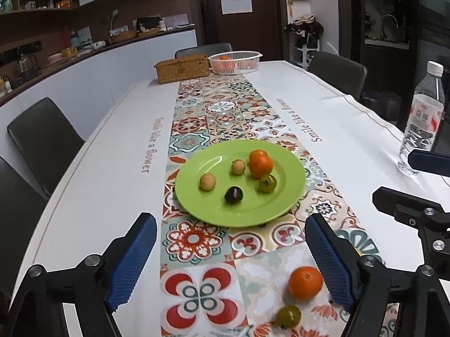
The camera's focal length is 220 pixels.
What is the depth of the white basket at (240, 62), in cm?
103.7
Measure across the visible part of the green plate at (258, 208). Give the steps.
True span ≈ 21.0 cm
Edges: (175, 183), (304, 183)
Apparent span = 304 - 175 = 129 px
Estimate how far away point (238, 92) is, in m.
0.770
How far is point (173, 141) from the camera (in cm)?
52.8
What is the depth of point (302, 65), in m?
2.032
